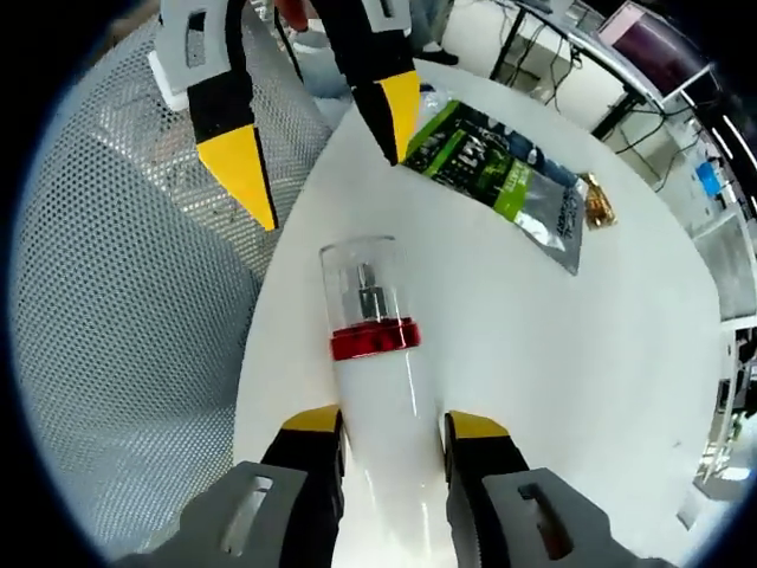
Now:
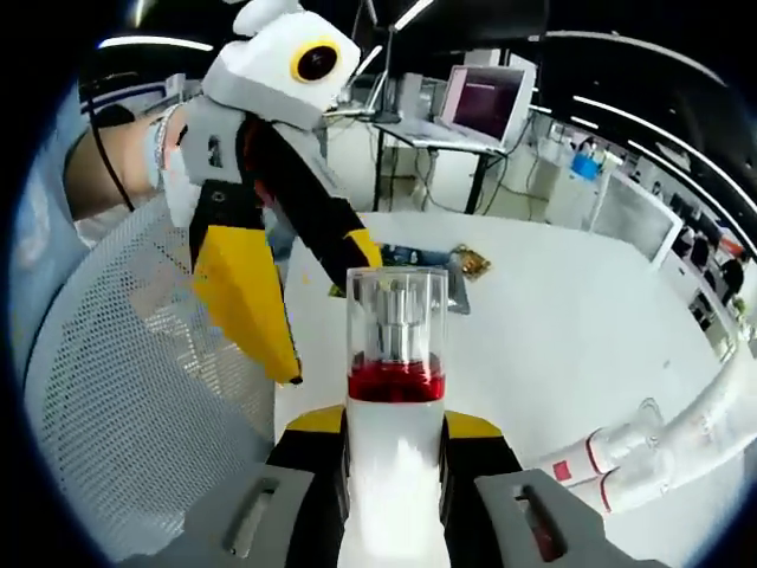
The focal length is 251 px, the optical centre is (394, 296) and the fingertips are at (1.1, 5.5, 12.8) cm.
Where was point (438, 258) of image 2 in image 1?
[560, 175]
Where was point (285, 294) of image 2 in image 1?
[333, 139]
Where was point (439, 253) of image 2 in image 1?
[563, 170]
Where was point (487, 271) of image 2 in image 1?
[609, 226]
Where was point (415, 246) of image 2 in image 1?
[538, 145]
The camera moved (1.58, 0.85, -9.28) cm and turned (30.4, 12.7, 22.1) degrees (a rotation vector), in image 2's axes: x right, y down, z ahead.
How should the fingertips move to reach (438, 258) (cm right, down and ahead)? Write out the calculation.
In image 1: (560, 175)
Lens distortion: too large to triangulate
Estimated depth ≈ 33.9 cm
Right of the camera = (x - centre x) * depth / focal length = (438 - 394) * 33.9 / 251 = 5.9 cm
Down from the camera = (y - centre y) * depth / focal length = (258 - 296) * 33.9 / 251 = -5.1 cm
Offset = (right, down, depth) - fingertips = (5.9, -5.1, 33.9) - (1.1, 5.5, 12.8) = (4.8, -10.6, 21.1) cm
Would closing now pinch that exact spot? no
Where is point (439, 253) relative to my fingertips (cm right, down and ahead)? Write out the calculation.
In image 1: (563, 170)
Lens distortion: too large to triangulate
Estimated depth ≈ 34.7 cm
Right of the camera ≈ 6.4 cm
Down from the camera ≈ -6.1 cm
Offset = (right, down, depth) - fingertips = (6.4, -6.1, 34.7) - (1.1, 5.5, 12.8) = (5.3, -11.6, 21.9) cm
Would closing now pinch that exact spot? no
